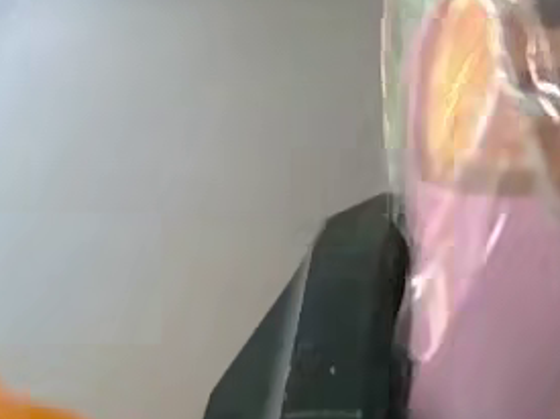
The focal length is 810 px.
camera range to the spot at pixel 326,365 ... 6.1 centimetres.
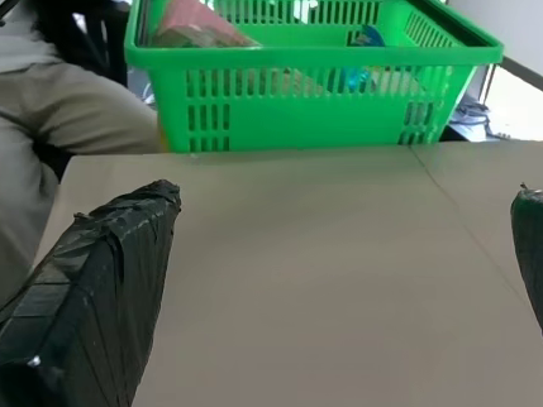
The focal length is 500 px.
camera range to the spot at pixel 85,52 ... 113.6 centimetres.
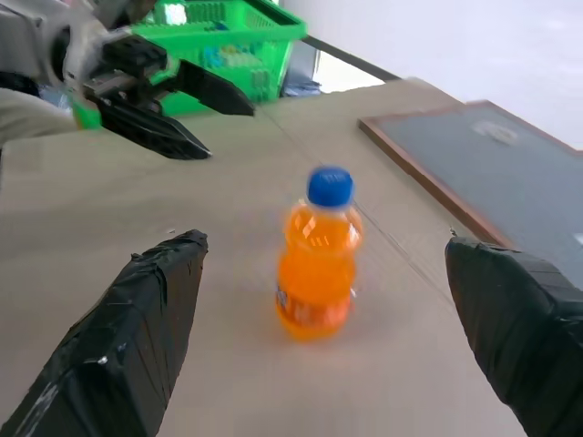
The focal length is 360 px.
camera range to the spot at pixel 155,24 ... 71.0 centimetres.
